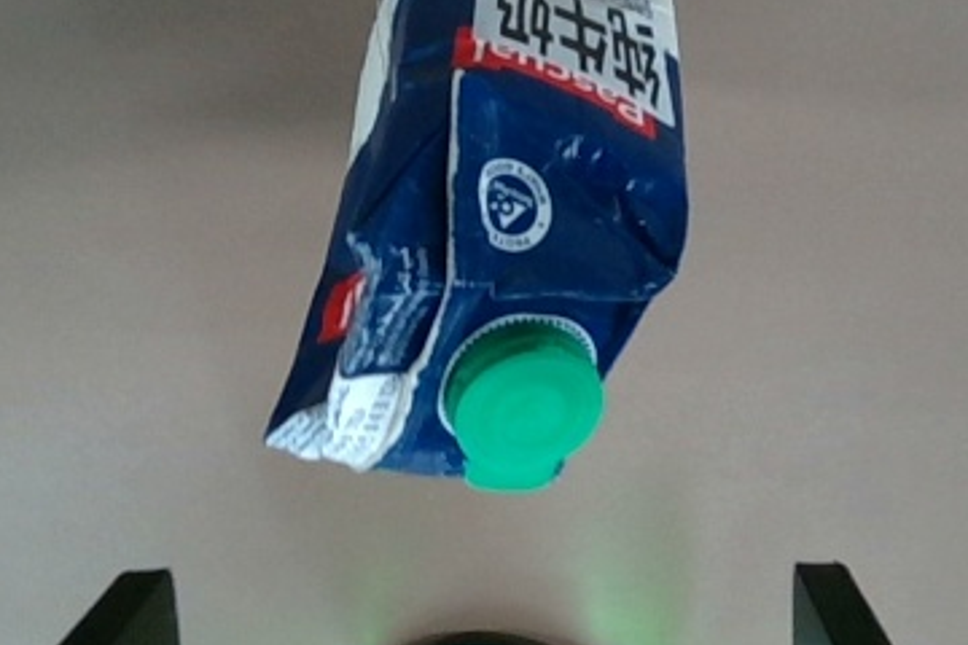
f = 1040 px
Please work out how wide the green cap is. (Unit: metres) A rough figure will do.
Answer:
That'd be about 0.03m.
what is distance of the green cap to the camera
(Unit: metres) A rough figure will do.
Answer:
It's about 0.20m away.
